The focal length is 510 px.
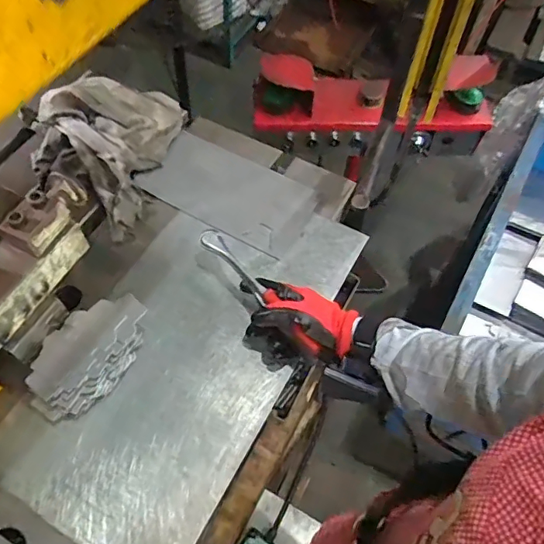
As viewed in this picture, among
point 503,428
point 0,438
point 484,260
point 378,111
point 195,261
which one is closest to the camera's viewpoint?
point 503,428

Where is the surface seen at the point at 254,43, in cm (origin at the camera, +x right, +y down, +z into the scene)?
(-8.8, -115.3, 257.1)

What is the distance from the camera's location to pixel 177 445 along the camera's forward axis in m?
0.578

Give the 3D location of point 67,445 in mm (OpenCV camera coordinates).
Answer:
(-229, 194, 570)

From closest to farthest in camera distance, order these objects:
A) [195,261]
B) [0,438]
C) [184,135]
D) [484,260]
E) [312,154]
1. [0,438]
2. [195,261]
3. [184,135]
4. [484,260]
5. [312,154]

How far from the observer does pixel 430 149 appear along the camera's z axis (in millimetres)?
1334

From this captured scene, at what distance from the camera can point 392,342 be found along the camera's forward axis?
20.48 inches

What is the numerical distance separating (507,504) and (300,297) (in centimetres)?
37.0

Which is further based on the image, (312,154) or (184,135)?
(312,154)

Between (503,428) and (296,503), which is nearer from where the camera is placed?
(503,428)

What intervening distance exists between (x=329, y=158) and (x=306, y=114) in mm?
194

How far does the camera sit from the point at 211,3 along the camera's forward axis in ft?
7.366

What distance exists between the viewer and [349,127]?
124.2 centimetres

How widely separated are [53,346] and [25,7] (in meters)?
0.413

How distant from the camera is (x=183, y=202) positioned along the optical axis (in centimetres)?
75.2

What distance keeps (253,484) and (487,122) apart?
3.589 feet

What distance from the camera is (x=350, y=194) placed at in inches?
30.43

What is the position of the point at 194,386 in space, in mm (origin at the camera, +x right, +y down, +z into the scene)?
(-93, 137, 610)

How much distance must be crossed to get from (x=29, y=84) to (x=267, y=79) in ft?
3.152

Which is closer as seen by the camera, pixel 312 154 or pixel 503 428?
pixel 503 428

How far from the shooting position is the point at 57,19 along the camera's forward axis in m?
0.271

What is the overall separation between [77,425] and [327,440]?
44.71 inches

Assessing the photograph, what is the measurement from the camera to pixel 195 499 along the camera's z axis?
549 millimetres
